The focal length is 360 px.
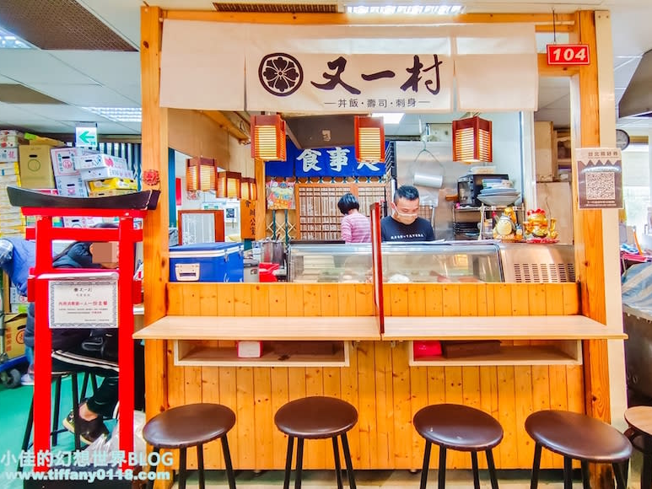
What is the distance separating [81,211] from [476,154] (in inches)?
106

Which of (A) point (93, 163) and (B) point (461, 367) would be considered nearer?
(B) point (461, 367)

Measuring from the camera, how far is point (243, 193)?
5.10 m

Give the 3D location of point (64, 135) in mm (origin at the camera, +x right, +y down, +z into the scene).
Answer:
(-4171, -1744, 5698)

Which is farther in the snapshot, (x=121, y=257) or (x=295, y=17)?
(x=295, y=17)

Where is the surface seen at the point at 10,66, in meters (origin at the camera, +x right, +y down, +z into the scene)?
(-2.99, -1.69, 3.39)

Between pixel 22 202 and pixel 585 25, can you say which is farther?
pixel 585 25

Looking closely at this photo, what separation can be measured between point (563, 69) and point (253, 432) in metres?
3.28

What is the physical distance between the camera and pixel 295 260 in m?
2.72

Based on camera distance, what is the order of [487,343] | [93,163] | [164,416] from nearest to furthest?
[164,416] < [487,343] < [93,163]

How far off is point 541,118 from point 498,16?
3.35m

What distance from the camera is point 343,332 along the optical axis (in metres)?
1.94

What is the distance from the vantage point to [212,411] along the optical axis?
188 cm

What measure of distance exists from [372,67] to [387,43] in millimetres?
206

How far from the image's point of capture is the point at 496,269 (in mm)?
2591

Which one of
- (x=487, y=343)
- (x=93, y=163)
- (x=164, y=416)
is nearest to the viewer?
(x=164, y=416)

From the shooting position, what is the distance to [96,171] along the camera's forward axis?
5121 millimetres

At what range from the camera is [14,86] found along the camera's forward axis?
3863 mm

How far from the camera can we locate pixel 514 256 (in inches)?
101

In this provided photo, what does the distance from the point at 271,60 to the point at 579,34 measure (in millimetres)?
2113

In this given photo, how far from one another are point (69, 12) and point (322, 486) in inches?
144

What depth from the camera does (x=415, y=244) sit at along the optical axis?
9.00 ft

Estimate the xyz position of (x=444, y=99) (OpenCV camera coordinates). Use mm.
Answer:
(779, -954, 2347)
